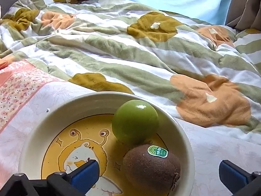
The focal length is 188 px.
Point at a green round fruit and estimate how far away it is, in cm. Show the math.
Pixel: (135, 122)
Edges: (115, 137), (153, 107)
Apparent size = sqrt((153 - 115)^2 + (137 - 107)^2) = 48 px
Real size ≈ 5.6 cm
Distance from the camera = focal length * real size / apparent size = 188 * 5.6 / 48 = 21.9 cm
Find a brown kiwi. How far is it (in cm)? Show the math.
Pixel: (151, 167)
Edges: (124, 155), (177, 181)
Apparent size = sqrt((177 - 124)^2 + (181 - 155)^2) = 59 px
Real size ≈ 6.1 cm
Distance from the camera = focal length * real size / apparent size = 188 * 6.1 / 59 = 19.4 cm
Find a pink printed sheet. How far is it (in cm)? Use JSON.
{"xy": [230, 149], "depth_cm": 25.4}
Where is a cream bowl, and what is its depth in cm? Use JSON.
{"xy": [29, 138], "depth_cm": 18.9}
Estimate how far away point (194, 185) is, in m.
0.215
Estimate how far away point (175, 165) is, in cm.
18.4
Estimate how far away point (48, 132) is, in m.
0.216
